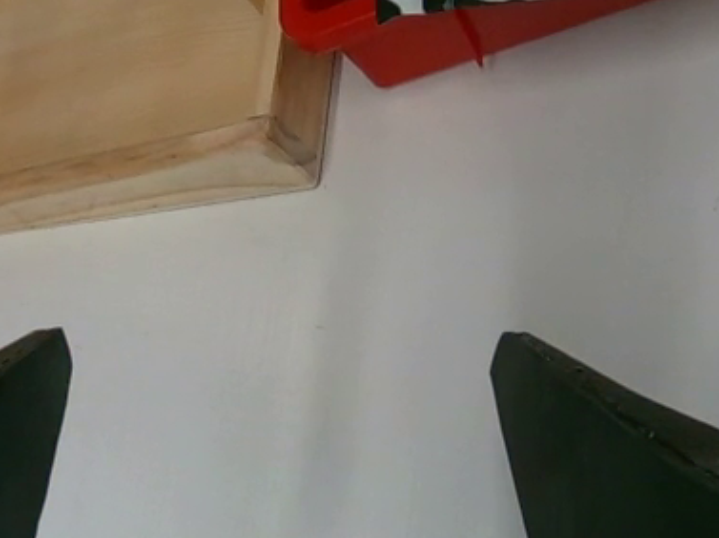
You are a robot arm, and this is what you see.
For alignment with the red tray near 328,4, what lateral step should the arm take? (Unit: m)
Looks like 0.025 m to the right.
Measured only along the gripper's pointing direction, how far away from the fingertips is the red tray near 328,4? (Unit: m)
0.255 m.
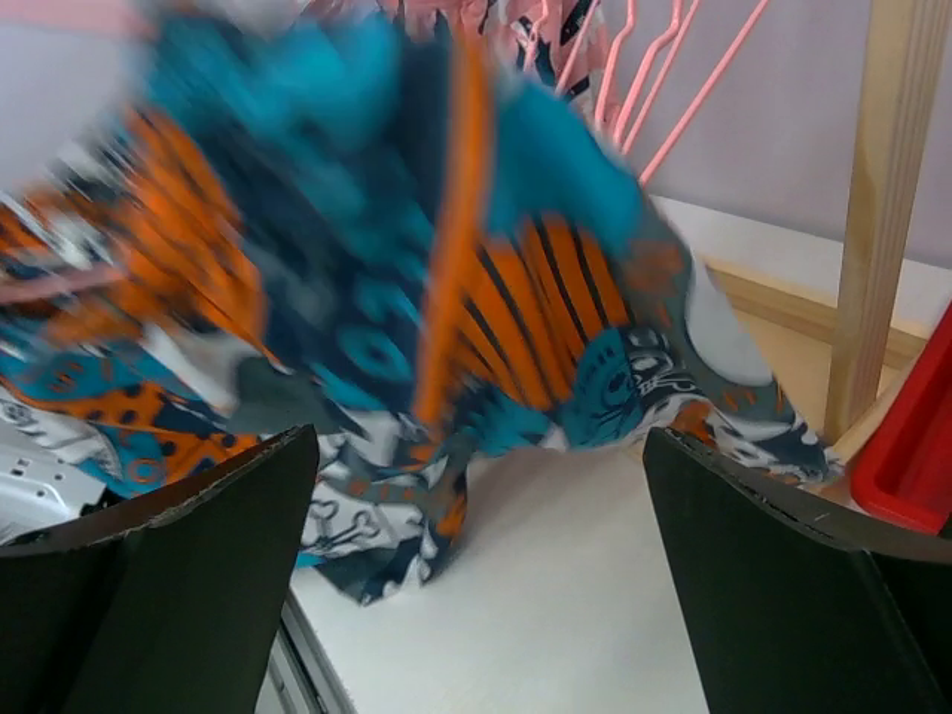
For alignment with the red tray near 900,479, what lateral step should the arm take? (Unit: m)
Looks like 0.298 m to the right.
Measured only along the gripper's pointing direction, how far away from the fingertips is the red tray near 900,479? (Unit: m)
0.111 m.
